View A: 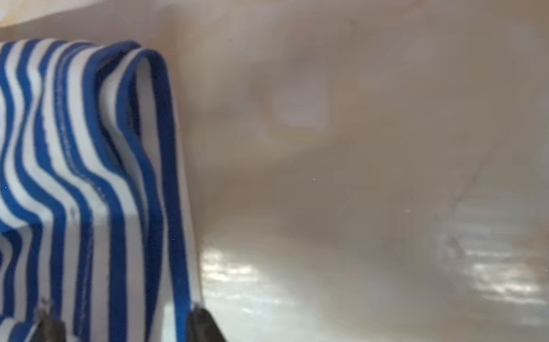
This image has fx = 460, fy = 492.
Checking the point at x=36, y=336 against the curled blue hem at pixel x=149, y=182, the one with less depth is the point at x=36, y=336.
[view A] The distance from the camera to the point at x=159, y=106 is 114 mm.
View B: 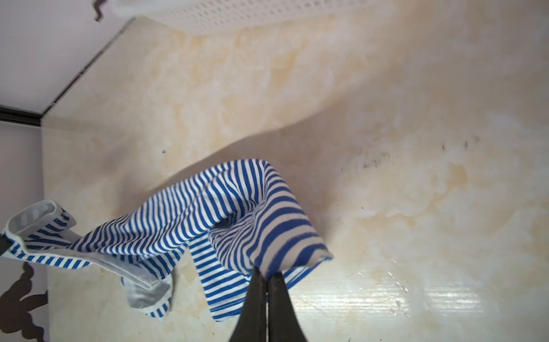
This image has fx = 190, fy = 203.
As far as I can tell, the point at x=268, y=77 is 255 mm from the camera.
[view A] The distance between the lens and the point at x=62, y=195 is 122 mm.
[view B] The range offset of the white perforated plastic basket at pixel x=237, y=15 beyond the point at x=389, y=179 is 44 mm.
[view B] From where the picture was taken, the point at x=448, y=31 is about 175 mm away.
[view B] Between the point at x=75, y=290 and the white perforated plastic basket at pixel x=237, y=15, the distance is 657 mm.
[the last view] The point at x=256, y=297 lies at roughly 70 mm from the camera.
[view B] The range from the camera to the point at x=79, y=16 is 421 mm.
